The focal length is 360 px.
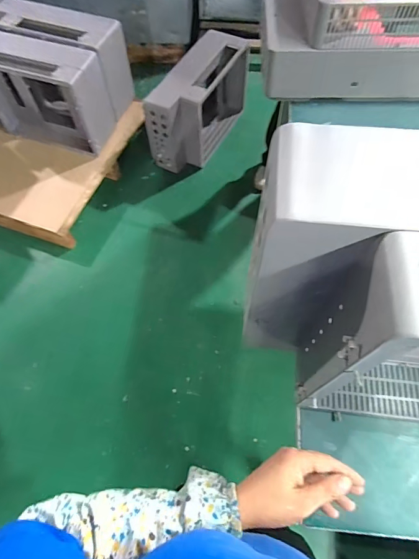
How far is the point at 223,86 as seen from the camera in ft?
5.662

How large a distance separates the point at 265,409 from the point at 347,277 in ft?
3.267

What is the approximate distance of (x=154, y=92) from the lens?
140.6 centimetres

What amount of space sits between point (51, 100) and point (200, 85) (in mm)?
723

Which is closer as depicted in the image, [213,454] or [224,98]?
[213,454]

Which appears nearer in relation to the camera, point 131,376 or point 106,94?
point 131,376

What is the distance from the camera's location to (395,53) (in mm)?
746

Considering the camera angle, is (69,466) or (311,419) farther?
(69,466)

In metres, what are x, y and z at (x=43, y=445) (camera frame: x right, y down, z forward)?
(-0.545, 0.546, 1.187)

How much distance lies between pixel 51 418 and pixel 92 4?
1760mm

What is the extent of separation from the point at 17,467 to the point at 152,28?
1.968 m

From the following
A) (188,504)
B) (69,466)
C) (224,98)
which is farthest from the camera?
(224,98)

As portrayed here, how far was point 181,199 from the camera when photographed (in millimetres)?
1612

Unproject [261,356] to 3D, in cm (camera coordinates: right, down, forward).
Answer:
(18.6, 27.4, 128.7)

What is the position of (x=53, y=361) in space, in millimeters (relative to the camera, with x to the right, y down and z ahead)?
(-562, 295, 1298)

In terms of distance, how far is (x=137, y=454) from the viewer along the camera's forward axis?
3.893ft

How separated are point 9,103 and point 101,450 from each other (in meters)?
1.454

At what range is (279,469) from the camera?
14.28 inches

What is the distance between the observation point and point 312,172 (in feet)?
0.997

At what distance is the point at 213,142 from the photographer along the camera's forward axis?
5.638 ft

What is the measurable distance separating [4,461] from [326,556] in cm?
102.5

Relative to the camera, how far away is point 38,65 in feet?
4.289

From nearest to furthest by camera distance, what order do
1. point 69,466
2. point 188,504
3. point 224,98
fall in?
point 188,504 → point 69,466 → point 224,98
